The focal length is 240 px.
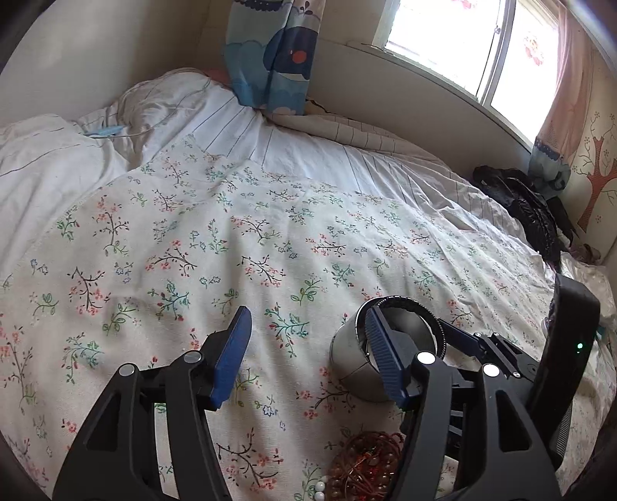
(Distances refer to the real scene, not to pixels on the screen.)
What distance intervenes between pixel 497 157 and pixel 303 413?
1435 millimetres

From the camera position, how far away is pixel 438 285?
0.314m

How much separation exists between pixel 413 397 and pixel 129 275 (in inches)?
10.52

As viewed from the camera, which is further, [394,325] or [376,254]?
[376,254]

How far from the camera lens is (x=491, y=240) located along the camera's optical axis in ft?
1.800

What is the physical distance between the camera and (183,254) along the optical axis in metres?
0.237

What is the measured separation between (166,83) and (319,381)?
0.764 meters

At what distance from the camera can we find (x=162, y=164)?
1.191 feet

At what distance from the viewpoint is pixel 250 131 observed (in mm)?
595

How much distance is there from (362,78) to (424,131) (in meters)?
0.374

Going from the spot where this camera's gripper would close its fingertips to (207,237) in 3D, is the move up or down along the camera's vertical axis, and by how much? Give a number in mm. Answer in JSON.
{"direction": "up", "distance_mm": 51}

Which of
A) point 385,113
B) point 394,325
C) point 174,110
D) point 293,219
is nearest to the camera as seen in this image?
point 394,325

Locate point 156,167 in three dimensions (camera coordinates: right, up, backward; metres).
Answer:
(-0.270, 0.152, -0.349)

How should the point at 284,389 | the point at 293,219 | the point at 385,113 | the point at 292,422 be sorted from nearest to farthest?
the point at 292,422
the point at 284,389
the point at 293,219
the point at 385,113

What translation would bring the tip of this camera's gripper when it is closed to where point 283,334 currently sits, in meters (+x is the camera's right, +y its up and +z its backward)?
(-0.021, -0.043, -0.082)

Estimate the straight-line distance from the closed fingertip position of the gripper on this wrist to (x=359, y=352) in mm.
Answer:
79

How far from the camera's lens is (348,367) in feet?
0.614

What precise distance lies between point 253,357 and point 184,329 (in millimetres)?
68

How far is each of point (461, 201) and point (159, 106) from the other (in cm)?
95.4

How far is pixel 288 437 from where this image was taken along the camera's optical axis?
5.58 inches

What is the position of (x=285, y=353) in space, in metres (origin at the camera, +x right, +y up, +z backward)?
(-0.018, -0.092, -0.200)

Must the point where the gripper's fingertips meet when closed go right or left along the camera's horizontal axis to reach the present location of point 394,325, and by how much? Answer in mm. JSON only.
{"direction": "right", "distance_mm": 88}

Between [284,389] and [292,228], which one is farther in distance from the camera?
[292,228]

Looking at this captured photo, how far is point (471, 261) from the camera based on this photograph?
40.4 cm

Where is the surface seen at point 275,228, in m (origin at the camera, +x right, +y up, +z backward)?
(-0.044, 0.033, -0.339)

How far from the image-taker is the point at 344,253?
33.2cm
